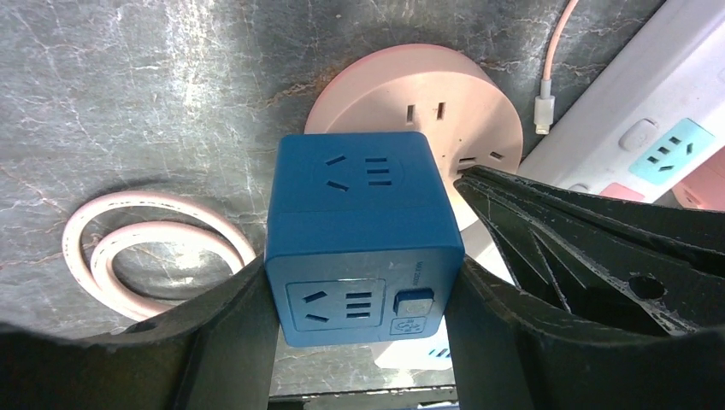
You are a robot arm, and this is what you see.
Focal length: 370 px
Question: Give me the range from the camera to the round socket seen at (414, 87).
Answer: 13.9 cm

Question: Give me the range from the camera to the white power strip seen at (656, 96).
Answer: 16.2 cm

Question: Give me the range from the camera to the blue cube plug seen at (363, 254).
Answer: 10.4 cm

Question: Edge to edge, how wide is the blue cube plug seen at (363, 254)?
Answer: 5.6 cm

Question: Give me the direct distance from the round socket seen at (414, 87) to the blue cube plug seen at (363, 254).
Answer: 7.0 cm

